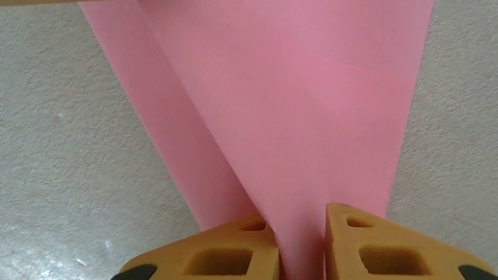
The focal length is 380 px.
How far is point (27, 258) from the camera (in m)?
0.09
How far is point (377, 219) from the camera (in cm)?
8.1
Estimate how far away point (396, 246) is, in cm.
7.1
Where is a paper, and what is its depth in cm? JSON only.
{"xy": [289, 54], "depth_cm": 10.4}
